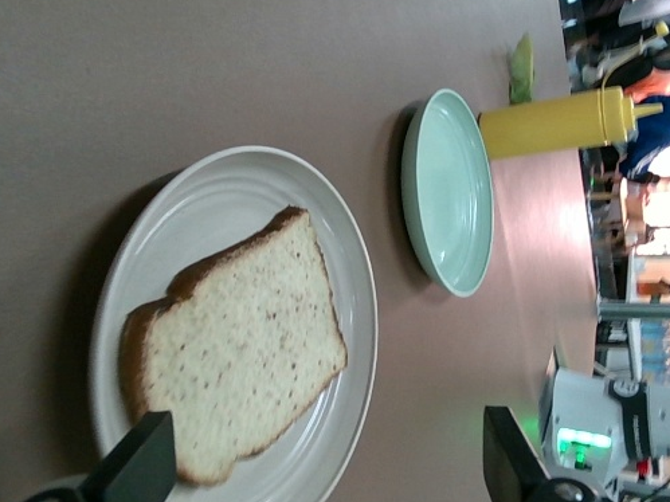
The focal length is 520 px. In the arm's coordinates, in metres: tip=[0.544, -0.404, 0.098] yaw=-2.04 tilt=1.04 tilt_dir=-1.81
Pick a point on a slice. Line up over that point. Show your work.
Slice: pixel (242, 344)
Spot straight below the gripper: (149, 391)
Offset right in the image ≈ 0.052 m
Offset up in the image ≈ 0.013 m
Image right, in the arm's axes = (cos(yaw), sin(yaw)) = (cos(-2.04), sin(-2.04)) = (-0.452, -0.892)
Image up, in the arm's axes = (-sin(yaw), cos(yaw)) = (0.892, -0.452)
Move = offset right × image right + offset up × image up = 0.052 × (-0.452, -0.892) + 0.013 × (0.892, -0.452) = (-0.012, -0.052) m
Goal = tip + move = (0.544, -0.404) + (-0.012, -0.052) = (0.532, -0.456) m
Length of the move = √((-0.012)² + (-0.052)²) = 0.053 m
Lined up before the move (within 0.02 m)? 0.053 ≥ 0.02, so no
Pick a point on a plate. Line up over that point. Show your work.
Plate: pixel (360, 283)
Spot straight below the gripper: (149, 391)
Offset right in the image ≈ 0.161 m
Offset up in the image ≈ 0.040 m
Image right, in the arm's axes = (cos(yaw), sin(yaw)) = (cos(-2.04), sin(-2.04)) = (-0.452, -0.892)
Image up, in the arm's axes = (-sin(yaw), cos(yaw)) = (0.892, -0.452)
Move = offset right × image right + offset up × image up = 0.161 × (-0.452, -0.892) + 0.040 × (0.892, -0.452) = (-0.037, -0.162) m
Goal = tip + move = (0.544, -0.404) + (-0.037, -0.162) = (0.507, -0.566) m
Length of the move = √((-0.037)² + (-0.162)²) = 0.166 m
Lined up before the move (within 0.02 m)? 0.166 ≥ 0.02, so no
